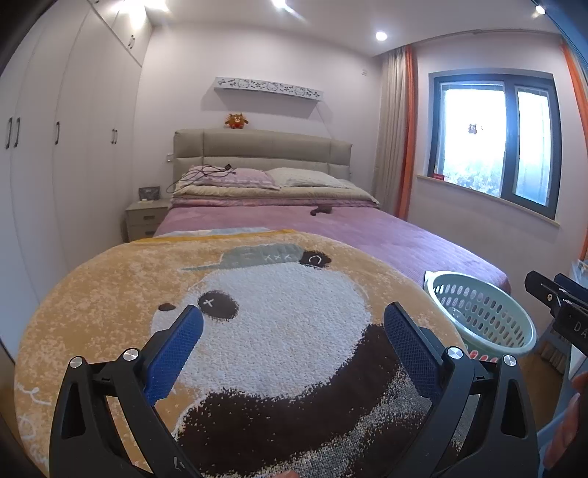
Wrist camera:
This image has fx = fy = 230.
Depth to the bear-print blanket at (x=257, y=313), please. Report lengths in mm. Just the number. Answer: 249
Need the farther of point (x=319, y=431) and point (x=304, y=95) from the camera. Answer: point (x=304, y=95)
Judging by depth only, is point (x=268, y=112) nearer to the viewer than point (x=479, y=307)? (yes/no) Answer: No.
